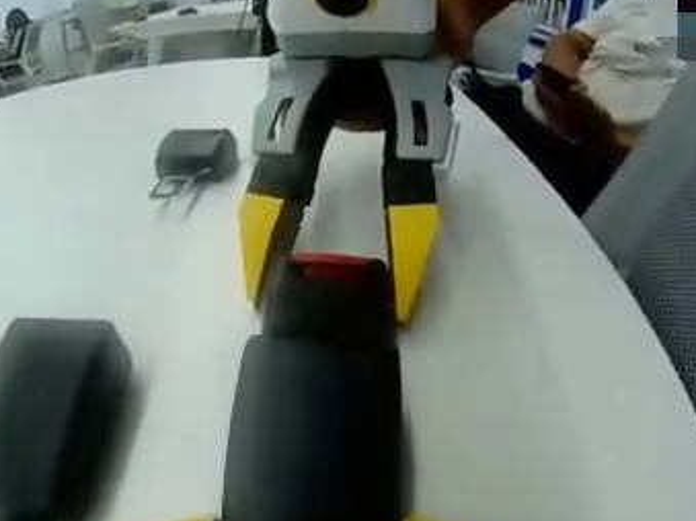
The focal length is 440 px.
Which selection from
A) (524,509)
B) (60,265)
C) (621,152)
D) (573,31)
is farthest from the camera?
(573,31)

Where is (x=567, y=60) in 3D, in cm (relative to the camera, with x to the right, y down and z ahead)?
(52.3, -48.1, 85.6)

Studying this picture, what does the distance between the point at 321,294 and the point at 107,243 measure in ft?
0.487

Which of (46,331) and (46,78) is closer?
(46,331)

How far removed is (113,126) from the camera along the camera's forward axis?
38.0 cm

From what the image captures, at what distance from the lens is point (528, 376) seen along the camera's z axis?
0.560 feet

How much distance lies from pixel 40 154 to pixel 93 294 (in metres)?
0.250

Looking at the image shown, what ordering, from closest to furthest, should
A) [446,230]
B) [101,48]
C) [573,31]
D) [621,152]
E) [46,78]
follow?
1. [446,230]
2. [621,152]
3. [573,31]
4. [101,48]
5. [46,78]

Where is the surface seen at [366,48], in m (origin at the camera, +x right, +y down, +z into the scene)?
(0.012, -0.107, 0.200)

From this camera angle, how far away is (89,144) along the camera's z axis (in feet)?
1.122

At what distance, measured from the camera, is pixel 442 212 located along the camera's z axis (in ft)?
0.890

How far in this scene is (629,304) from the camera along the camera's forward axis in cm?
21.9

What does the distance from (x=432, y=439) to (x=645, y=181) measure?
0.248 metres

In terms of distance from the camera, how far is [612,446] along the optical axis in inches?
5.67

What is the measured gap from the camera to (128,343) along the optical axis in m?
0.165

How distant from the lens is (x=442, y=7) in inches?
8.55

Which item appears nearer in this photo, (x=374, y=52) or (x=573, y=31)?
(x=374, y=52)

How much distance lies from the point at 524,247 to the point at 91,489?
0.252 m

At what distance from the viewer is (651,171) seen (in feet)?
0.827

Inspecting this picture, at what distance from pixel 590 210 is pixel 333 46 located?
218 millimetres

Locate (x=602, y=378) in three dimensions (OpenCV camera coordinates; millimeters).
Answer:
(120, 50, 173)

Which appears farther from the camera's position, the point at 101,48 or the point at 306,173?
the point at 101,48

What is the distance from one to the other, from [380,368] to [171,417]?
8.1 centimetres
